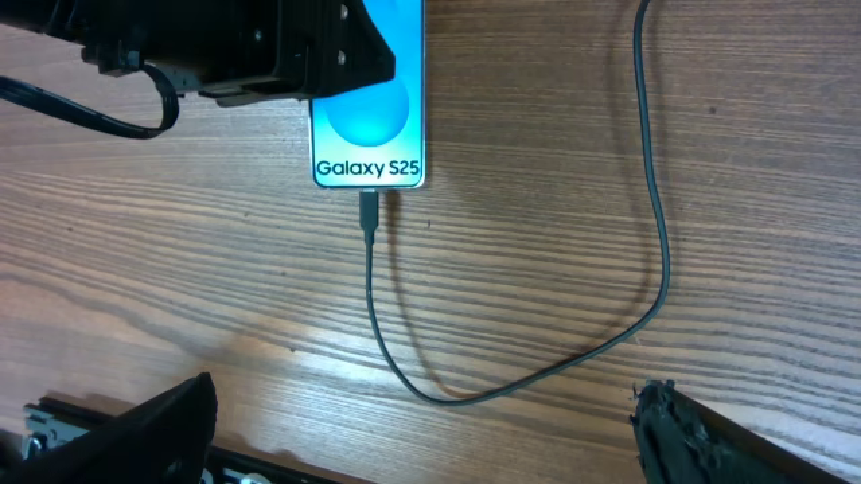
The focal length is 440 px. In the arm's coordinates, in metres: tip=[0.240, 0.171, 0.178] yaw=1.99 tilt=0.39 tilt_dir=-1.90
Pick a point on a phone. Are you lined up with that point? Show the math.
Phone: at (369, 120)
Going straight down, the gripper lands at: (514, 249)
Gap right in the image ~ -0.091 m
Gap up in the image ~ 0.079 m
Image right, in the arm's axes = (cos(yaw), sin(yaw)) = (cos(1.99), sin(1.99)) = (-0.407, 0.913)
Image up, in the arm's axes = (-sin(yaw), cos(yaw)) = (-0.913, -0.407)
Move = gap right * image right + gap up * image up = -0.091 * (-0.407, 0.913) + 0.079 * (-0.913, -0.407) = (-0.035, -0.115) m
New position = tip + move = (0.240, 0.171) + (-0.035, -0.115) = (0.205, 0.056) m
Length of the move = sqrt((-0.035)**2 + (-0.115)**2) = 0.120 m
Lined up (within 0.02 m)? 0.120 >= 0.02, so no
